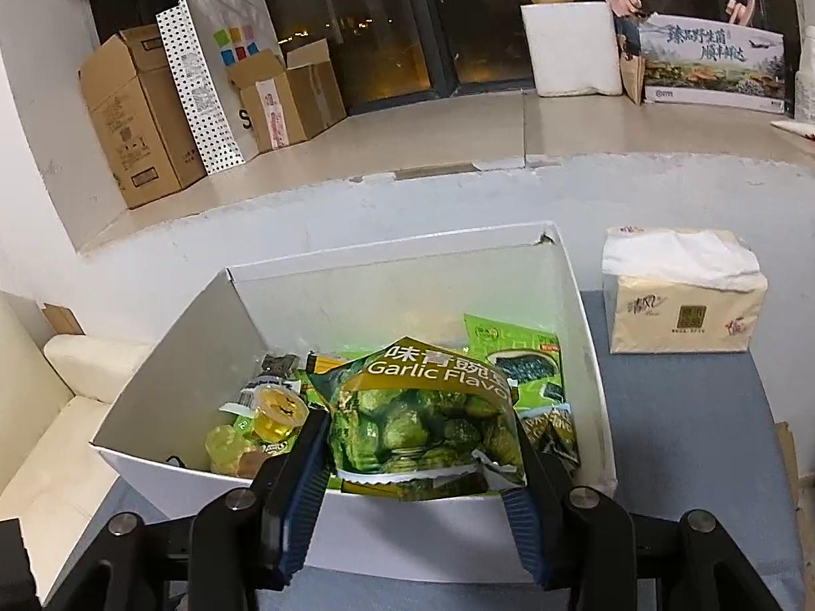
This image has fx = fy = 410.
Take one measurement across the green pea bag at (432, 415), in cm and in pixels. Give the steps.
True size ≈ 4.6 cm
Endpoints: (331, 430), (511, 405)
Size in pixels = sqrt((511 - 331)^2 + (430 - 405)^2) = 182 px
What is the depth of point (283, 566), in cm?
6.3
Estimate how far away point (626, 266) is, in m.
0.27
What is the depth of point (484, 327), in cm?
31.7
